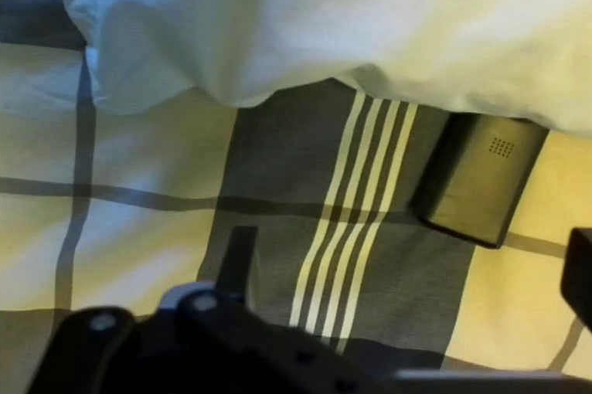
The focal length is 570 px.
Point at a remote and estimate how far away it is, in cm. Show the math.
Location: (483, 182)
Edge pixels: (431, 154), (522, 191)
Span in the image = √((522 − 431)² + (191 − 154)²) = 98 px
Actual span ≈ 5.3 cm
Distance = focal length × actual span / span in the image = 570 × 5.3 / 98 = 30.8 cm
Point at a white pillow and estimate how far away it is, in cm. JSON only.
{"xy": [421, 12], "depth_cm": 21.4}
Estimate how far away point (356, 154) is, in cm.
31.0
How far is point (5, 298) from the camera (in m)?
0.329
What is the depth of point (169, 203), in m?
0.315
